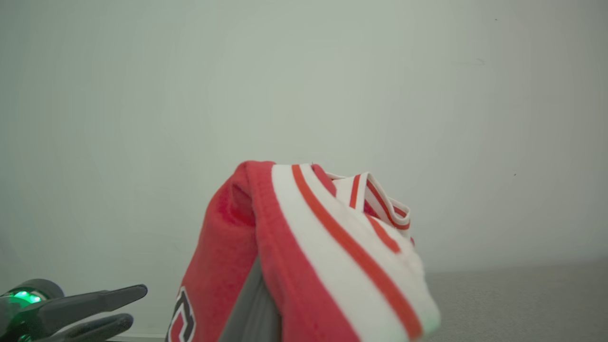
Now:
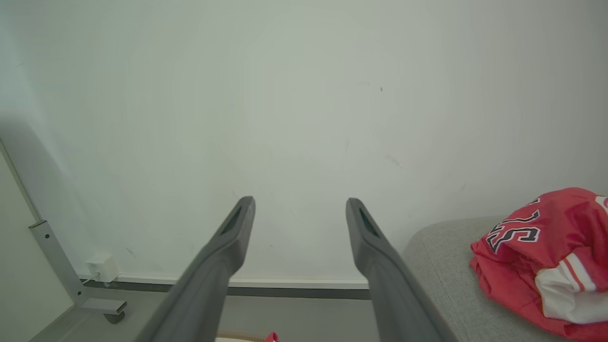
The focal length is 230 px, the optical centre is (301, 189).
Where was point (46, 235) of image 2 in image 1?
out of view
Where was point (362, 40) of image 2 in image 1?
[300, 129]
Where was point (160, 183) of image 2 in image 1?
[101, 232]
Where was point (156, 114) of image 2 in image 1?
[110, 167]
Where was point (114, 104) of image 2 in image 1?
[68, 153]
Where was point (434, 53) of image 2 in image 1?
[355, 144]
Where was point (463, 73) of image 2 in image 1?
[377, 161]
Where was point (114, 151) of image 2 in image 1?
[58, 197]
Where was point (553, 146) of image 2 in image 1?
[448, 219]
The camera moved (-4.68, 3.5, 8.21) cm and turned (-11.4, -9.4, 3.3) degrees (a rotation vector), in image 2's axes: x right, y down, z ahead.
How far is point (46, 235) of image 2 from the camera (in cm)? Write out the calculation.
Match in image 1: out of view, so can't triangulate
Estimated depth: about 67.8 cm
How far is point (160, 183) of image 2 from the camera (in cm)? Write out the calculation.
Match in image 1: (101, 232)
Lens distortion: small
With the camera's turn undone = (101, 232) rotated by (11.4, 9.4, -3.3) degrees = (164, 192)
Shift in y = 192 - 183 = 9 px, too small to triangulate
Estimated depth: about 69.8 cm
